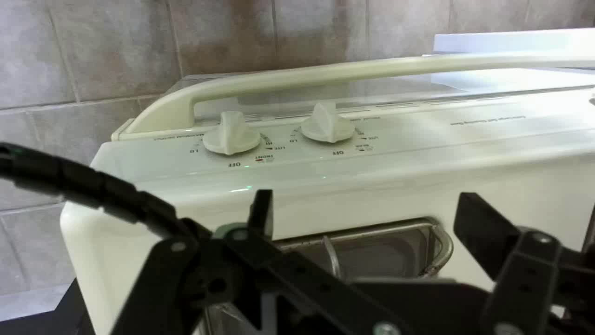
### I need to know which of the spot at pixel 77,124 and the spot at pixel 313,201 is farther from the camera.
spot at pixel 77,124

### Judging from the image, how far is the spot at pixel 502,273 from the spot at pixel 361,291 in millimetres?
38

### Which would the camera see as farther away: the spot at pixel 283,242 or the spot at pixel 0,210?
spot at pixel 0,210

